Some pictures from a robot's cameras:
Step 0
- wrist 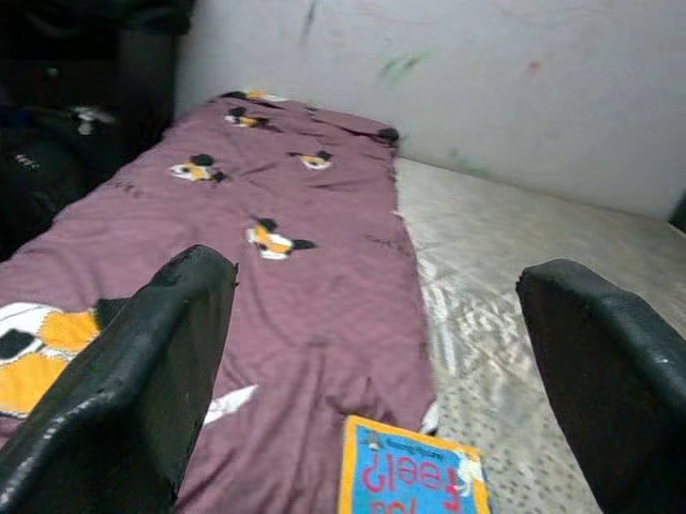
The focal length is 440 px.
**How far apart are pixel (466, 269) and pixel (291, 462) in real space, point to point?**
61.4 cm

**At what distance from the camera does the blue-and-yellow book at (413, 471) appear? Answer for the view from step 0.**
43.8 cm

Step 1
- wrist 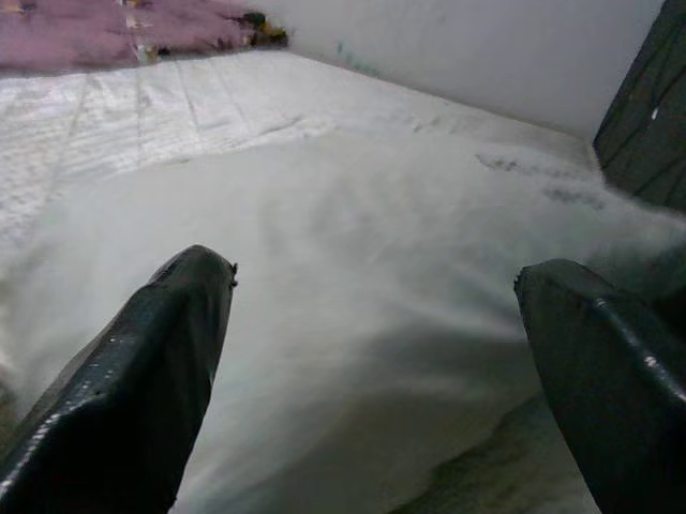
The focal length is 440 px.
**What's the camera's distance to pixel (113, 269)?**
24.1 cm

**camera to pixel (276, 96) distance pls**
101.9 cm

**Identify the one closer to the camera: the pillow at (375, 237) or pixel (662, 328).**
Pixel (662, 328)

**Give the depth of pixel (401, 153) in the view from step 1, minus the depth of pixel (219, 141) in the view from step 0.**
-72.7 cm

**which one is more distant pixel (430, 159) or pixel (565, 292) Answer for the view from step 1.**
Pixel (430, 159)

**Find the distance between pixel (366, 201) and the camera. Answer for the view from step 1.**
28.5 cm

